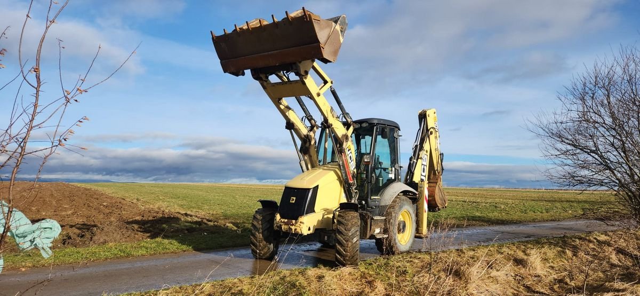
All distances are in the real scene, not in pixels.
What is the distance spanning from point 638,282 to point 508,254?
7.49 ft

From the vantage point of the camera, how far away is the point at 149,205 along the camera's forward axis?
25766 millimetres

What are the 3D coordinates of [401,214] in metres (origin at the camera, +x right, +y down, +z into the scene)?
(1.89, 1.54, 9.99)

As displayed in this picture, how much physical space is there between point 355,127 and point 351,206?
2.13 m

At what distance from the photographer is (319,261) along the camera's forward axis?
889 centimetres

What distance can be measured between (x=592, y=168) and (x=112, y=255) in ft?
36.8

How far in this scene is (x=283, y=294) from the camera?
5715 mm

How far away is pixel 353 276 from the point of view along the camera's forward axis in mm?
6793

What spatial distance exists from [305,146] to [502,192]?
181 feet

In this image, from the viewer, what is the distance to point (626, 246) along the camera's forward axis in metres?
10.0

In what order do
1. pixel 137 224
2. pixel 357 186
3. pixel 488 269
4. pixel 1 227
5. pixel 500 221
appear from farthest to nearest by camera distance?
pixel 500 221, pixel 137 224, pixel 357 186, pixel 488 269, pixel 1 227

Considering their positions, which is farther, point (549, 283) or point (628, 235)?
point (628, 235)

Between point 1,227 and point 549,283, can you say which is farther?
point 549,283

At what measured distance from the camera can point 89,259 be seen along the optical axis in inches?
359

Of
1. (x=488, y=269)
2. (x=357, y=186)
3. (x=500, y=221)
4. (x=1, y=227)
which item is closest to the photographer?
(x=1, y=227)

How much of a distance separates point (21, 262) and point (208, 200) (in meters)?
21.8

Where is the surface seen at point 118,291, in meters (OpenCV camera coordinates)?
(-3.06, 2.18, 6.56)

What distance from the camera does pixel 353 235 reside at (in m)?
7.95

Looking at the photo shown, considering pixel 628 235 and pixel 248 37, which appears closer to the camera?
pixel 248 37

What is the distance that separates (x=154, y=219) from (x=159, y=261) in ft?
23.2

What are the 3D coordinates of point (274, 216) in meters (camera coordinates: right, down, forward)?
(-0.94, 1.41, 8.98)

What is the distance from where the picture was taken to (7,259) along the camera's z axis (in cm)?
887

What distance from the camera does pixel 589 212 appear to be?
1157 centimetres
